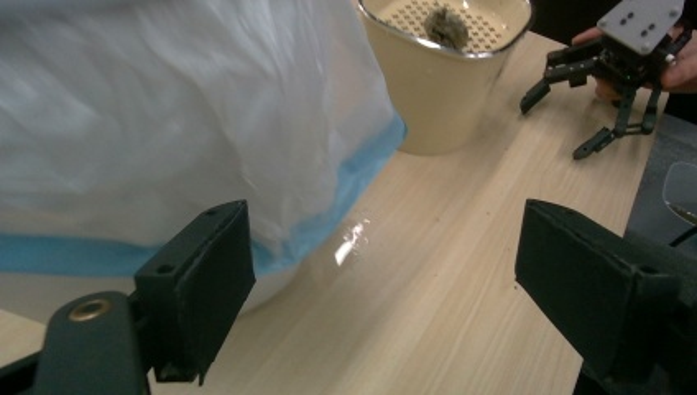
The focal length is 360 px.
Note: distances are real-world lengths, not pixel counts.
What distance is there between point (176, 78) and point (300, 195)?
7.0 centimetres

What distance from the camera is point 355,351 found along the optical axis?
0.878 feet

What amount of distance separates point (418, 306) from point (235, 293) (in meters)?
0.23

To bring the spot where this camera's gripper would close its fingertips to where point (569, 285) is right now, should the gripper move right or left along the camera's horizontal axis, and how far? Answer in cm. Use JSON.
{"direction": "right", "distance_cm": 3.9}

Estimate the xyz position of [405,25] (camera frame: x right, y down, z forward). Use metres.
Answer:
(0.054, -0.164, 0.338)

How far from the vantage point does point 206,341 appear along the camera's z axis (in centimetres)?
7.2

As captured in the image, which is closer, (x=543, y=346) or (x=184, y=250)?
(x=184, y=250)

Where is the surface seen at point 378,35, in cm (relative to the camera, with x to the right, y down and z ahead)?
(2.5, -13.6, 29.8)

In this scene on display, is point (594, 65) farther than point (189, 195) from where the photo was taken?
Yes

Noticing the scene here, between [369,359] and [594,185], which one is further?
[594,185]

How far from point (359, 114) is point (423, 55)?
14.7cm

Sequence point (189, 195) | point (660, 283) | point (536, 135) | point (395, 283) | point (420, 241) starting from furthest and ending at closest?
point (536, 135), point (420, 241), point (395, 283), point (189, 195), point (660, 283)

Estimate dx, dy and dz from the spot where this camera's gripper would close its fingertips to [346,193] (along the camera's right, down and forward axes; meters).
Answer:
(-0.011, -0.010, 0.078)

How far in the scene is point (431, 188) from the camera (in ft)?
1.17

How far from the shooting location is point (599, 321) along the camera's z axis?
0.227 ft

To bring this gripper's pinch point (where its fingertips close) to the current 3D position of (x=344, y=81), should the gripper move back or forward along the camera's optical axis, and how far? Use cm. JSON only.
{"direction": "forward", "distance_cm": 4.8}

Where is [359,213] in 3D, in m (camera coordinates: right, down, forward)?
(0.010, 0.014, 0.337)

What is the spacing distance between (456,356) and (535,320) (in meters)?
0.07

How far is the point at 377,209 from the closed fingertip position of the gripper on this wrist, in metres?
0.23

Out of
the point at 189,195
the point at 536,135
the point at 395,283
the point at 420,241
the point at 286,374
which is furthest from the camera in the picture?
the point at 536,135

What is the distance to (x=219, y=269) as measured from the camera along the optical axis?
7.9 cm

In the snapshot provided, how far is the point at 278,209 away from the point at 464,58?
207 mm

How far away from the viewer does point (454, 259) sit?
0.31 metres

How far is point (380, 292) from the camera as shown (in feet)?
0.97

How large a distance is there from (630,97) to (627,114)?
0.02m

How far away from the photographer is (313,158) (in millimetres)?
153

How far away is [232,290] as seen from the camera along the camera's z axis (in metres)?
0.09
